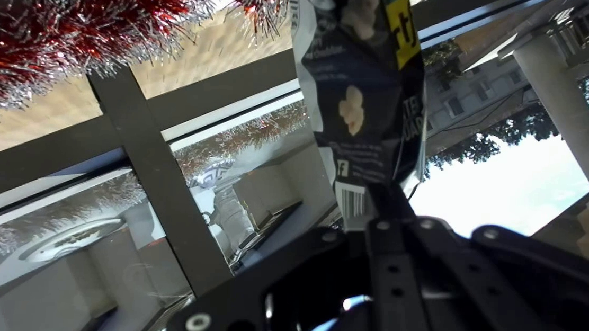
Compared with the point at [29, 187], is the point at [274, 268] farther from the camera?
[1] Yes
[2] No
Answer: [2]
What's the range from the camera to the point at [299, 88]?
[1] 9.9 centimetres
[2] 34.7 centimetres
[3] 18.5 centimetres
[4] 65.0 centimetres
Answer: [4]
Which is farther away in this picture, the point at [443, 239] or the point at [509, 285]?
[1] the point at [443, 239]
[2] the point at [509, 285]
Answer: [1]
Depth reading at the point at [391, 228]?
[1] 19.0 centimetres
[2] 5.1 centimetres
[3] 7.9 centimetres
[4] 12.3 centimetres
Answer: [4]
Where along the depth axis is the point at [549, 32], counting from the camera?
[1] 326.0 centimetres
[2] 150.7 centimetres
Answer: [1]
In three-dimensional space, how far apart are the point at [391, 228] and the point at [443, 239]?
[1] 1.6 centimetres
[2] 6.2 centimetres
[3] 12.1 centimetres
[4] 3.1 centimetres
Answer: [1]
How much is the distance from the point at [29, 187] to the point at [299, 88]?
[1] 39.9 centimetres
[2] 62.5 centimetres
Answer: [1]
